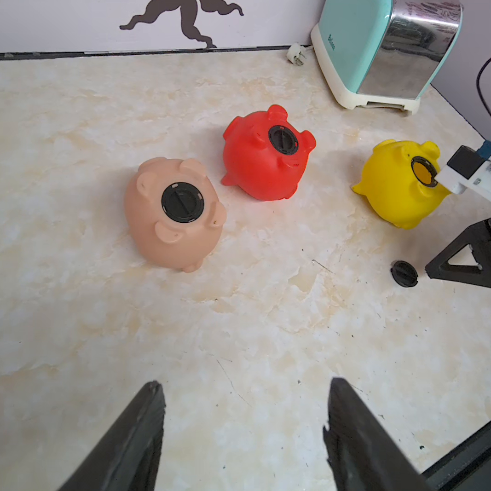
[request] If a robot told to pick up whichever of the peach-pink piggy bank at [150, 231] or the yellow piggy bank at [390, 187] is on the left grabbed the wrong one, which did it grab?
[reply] the yellow piggy bank
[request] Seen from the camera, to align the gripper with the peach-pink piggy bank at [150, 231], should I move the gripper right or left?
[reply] left
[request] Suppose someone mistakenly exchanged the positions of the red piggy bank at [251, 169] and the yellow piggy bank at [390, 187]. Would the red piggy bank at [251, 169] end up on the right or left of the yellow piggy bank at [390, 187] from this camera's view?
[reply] right
